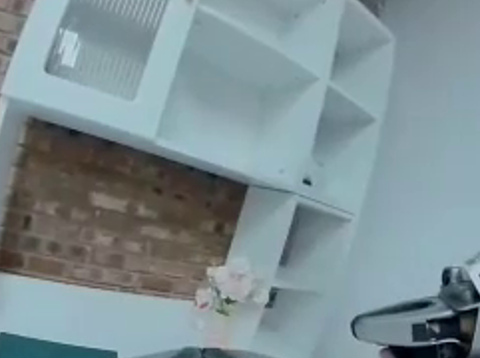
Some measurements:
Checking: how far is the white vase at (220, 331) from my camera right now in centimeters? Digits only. 80.7
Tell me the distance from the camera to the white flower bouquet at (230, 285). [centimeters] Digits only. 72.4
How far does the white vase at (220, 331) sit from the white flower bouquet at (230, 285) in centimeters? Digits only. 17.9
